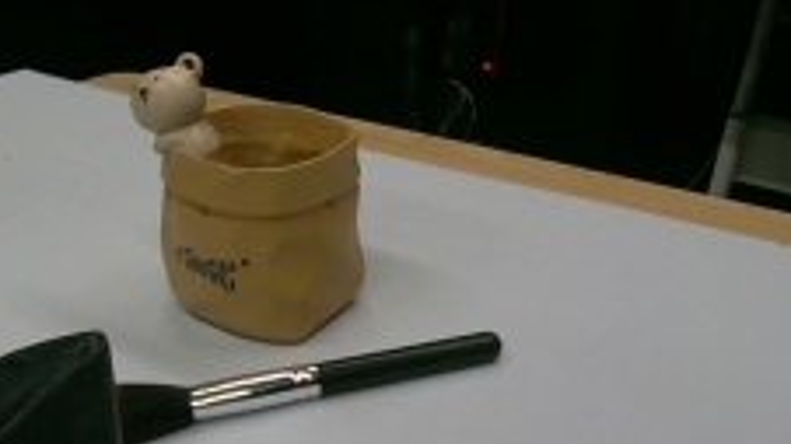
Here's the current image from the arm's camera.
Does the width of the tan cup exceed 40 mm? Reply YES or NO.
YES
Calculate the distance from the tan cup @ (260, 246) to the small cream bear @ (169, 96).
About 63 mm
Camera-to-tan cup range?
About 283 mm
